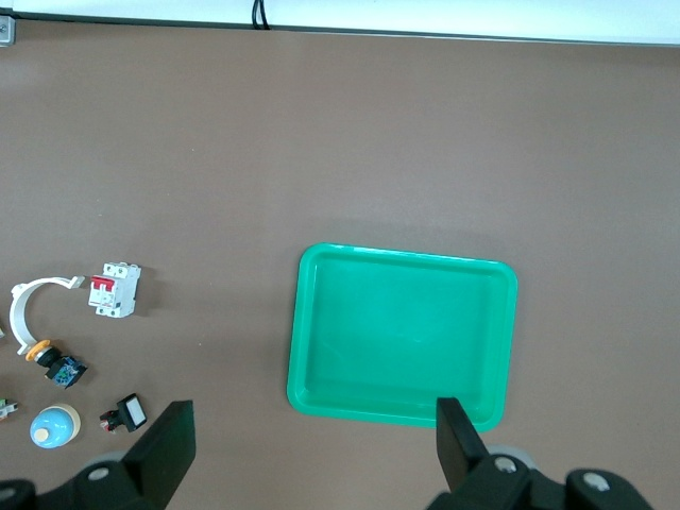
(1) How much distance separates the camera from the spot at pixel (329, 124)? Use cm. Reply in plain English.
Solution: Seen from the camera, the spot at pixel (329, 124) lies at a depth of 64.5 centimetres.
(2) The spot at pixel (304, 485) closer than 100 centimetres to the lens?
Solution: Yes
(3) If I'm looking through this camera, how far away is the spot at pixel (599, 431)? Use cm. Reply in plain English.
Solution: Seen from the camera, the spot at pixel (599, 431) lies at a depth of 64.9 centimetres.
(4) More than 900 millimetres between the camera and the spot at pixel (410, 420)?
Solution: No
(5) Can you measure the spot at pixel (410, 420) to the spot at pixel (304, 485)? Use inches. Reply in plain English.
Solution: The 3D distance between the spot at pixel (410, 420) and the spot at pixel (304, 485) comes to 8.1 inches.
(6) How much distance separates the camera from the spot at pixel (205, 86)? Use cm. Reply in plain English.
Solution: The spot at pixel (205, 86) is at a depth of 64.6 centimetres.
